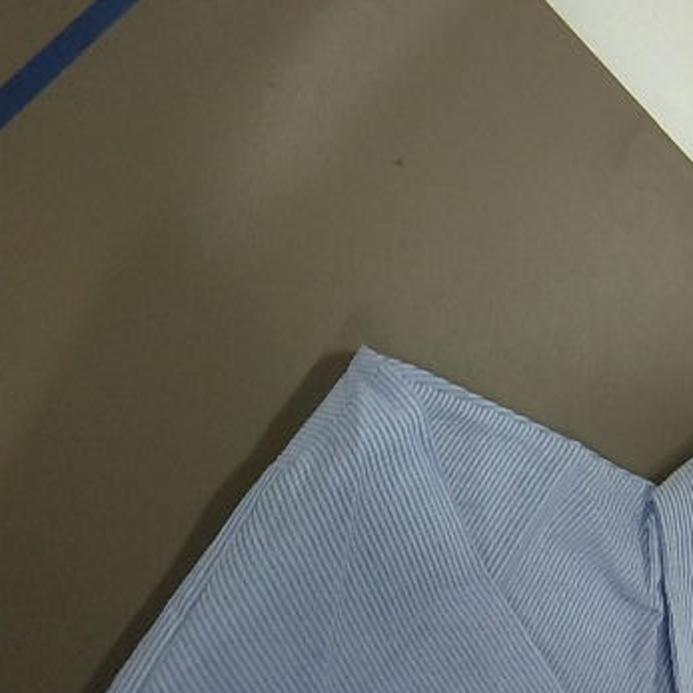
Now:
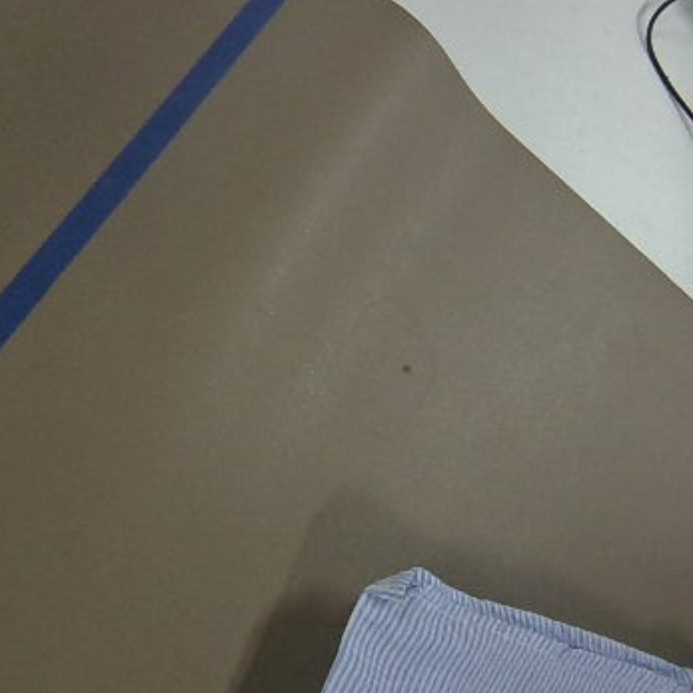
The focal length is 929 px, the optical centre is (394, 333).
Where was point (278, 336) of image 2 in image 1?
[287, 119]
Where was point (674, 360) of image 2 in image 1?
[655, 202]
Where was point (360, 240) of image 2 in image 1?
[369, 49]
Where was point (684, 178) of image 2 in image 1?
out of view
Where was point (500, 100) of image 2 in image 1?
out of view
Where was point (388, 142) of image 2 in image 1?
out of view
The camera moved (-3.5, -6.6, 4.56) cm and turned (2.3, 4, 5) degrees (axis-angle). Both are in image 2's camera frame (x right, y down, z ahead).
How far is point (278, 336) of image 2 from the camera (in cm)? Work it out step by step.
In image 1: (287, 119)
Lens distortion: small
Without the rotation = (287, 119) rotated by (-2.3, -4, -5) degrees = (205, 169)
Disparity in y = 169 - 336 = -167 px
Pixels from centre = 169 - 333 = -164 px
Depth = (focal length * move down - pixels from centre * move ahead) / disparity = (929 * (-6.6) - (-164) * 4.56) / (-167) = (-6131.4 - (-747.84)) / (-167) = -5383.56 / (-167) = 32.2 cm
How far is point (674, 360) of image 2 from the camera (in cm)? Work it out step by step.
In image 1: (655, 202)
Lens distortion: small
Without the rotation = (655, 202) rotated by (-2.3, -4, -5) degrees = (575, 223)
Disparity in y = 223 - 360 = -137 px
Pixels from centre = 223 - 333 = -110 px
Depth = (focal length * move down - pixels from centre * move ahead) / disparity = (929 * (-6.6) - (-110) * 4.56) / (-137) = (-6131.4 - (-501.6)) / (-137) = -5629.8 / (-137) = 41.1 cm
